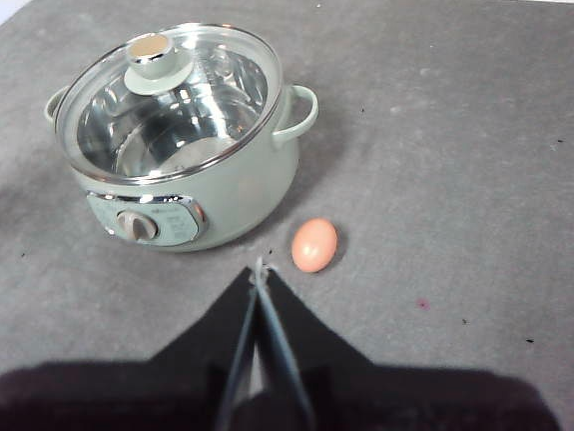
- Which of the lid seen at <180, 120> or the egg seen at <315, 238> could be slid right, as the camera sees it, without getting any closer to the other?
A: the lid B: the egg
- B
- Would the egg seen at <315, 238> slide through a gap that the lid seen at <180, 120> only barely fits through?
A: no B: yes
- B
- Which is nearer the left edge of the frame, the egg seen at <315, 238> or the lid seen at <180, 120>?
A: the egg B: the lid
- B
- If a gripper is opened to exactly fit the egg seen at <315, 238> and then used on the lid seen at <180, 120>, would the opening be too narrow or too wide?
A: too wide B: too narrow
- B
